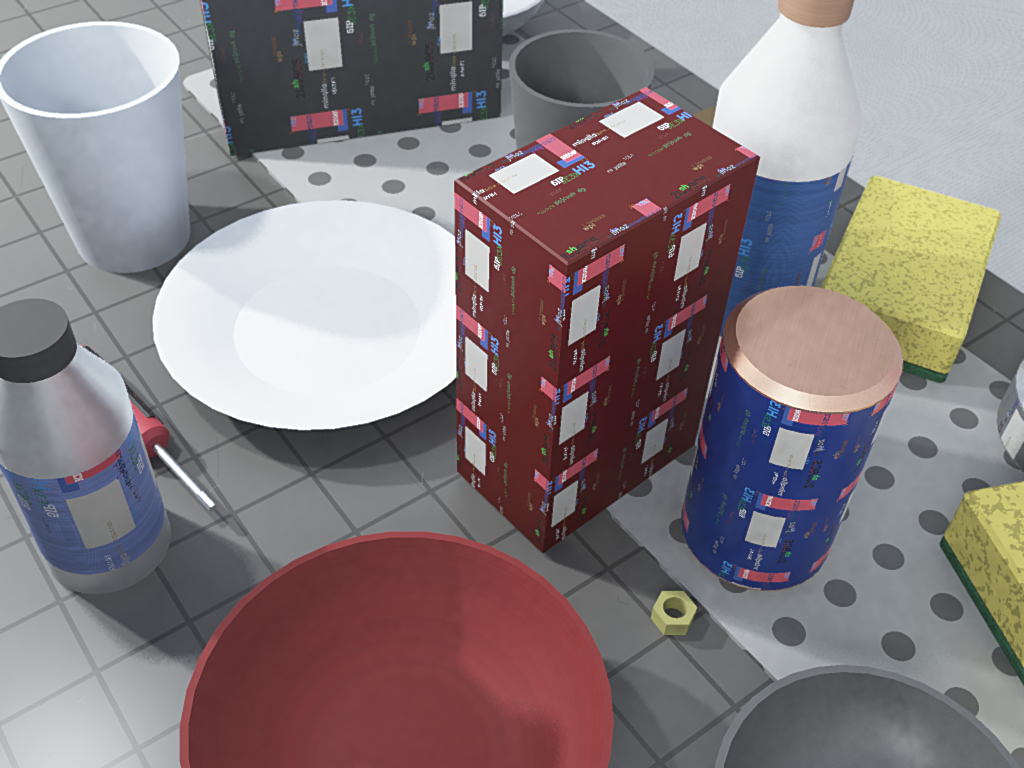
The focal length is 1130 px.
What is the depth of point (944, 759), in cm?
41.6
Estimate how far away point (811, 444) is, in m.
0.408
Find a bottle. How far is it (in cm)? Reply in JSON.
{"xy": [75, 455], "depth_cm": 41.4}
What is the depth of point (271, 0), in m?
0.622
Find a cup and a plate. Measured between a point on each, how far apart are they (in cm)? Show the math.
Cup: pixel (109, 152), depth ≈ 54.7 cm
Plate: pixel (313, 315), depth ≈ 58.6 cm
Difference across the image ≈ 12.0 cm
Depth difference = 58.6 − 54.7 = 3.9 cm
Straight-line distance = √(difference across the image² + depth difference²) = √(12.0² + 3.9²) = 12.6 cm
